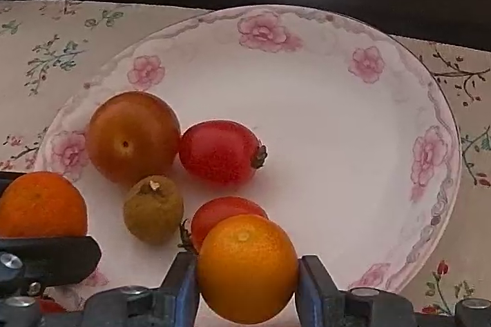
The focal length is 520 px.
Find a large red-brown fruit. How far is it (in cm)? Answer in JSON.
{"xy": [133, 138], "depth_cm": 21.0}
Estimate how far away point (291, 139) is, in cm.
23.7
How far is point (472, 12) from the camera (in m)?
0.251
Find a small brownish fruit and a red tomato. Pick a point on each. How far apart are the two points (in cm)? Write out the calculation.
Small brownish fruit: pixel (154, 208), depth ≈ 20.0 cm
Red tomato: pixel (219, 153), depth ≈ 21.1 cm
Gap across the image ≈ 3.3 cm
Depth gap = 21.1 - 20.0 = 1.1 cm
Distance = sqrt(gap across the image^2 + depth gap^2) = sqrt(3.3^2 + 1.1^2) = 3.5 cm
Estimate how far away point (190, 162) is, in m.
0.216
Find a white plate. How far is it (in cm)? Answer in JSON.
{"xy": [378, 83], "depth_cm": 23.2}
